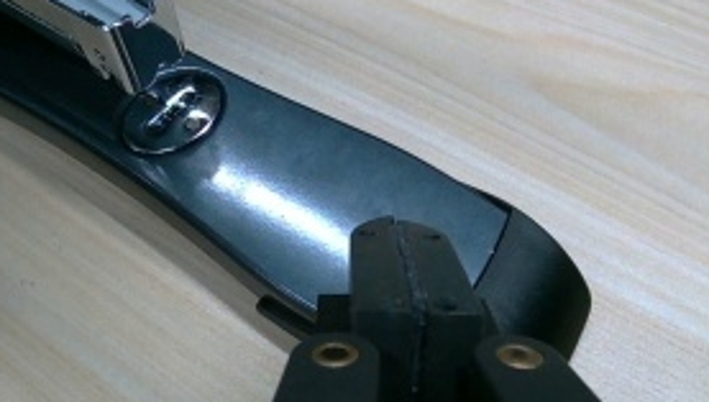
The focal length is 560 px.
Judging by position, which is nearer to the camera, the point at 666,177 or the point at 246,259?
the point at 246,259

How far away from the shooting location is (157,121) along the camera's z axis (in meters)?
0.131

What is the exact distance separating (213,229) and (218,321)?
2.1 cm

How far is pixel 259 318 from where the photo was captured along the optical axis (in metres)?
0.124

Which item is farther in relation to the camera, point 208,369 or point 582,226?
point 582,226

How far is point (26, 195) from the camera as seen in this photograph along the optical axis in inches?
5.58

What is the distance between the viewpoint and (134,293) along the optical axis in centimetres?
12.7

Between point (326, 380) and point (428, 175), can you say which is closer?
point (326, 380)

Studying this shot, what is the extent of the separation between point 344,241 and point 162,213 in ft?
0.151

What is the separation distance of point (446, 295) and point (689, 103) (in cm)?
12.5

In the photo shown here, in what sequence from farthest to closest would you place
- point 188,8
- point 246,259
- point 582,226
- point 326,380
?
point 188,8
point 582,226
point 246,259
point 326,380

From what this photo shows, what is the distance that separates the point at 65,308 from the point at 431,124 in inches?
4.10

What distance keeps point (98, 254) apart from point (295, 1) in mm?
103

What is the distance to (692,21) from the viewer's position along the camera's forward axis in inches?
7.17

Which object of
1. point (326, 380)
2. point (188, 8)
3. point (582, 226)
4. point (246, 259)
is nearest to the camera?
point (326, 380)

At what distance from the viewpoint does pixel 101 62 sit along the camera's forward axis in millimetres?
133

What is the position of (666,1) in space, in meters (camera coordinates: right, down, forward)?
(0.102, -0.065, 0.187)

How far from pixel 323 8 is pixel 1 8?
0.091 m

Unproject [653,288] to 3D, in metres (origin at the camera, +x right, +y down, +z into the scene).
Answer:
(0.070, 0.021, 0.130)

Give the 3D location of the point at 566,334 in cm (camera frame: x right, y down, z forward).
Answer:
(4.5, 2.8, 11.6)

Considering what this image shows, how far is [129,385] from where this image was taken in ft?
0.377

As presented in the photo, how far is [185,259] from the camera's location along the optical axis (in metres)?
0.132

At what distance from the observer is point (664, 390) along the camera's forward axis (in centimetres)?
11.7
